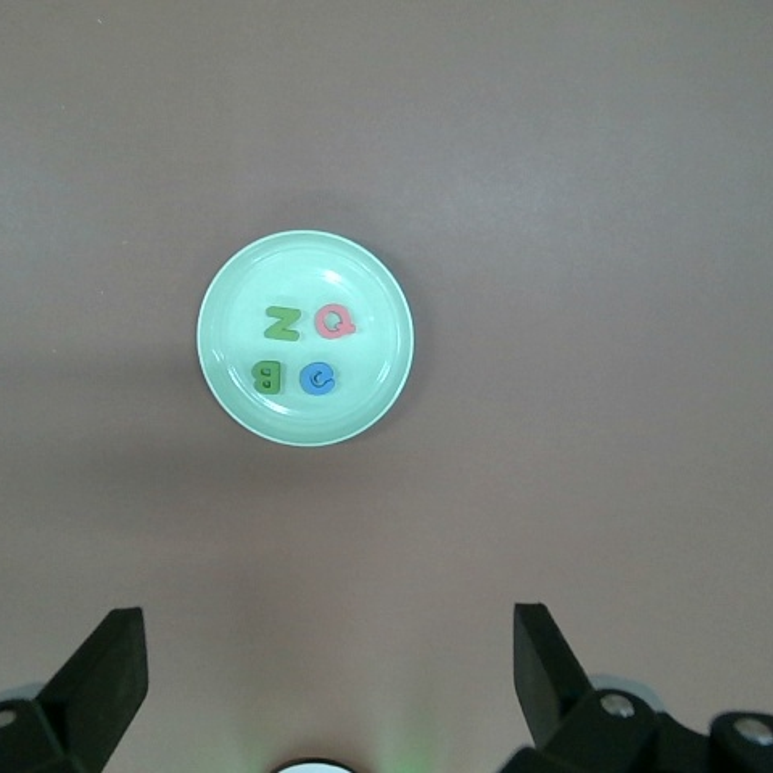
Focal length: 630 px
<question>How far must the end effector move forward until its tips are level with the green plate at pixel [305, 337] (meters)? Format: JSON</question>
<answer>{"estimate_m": 0.44}</answer>
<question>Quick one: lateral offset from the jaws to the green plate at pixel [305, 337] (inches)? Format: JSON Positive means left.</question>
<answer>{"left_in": 2}</answer>
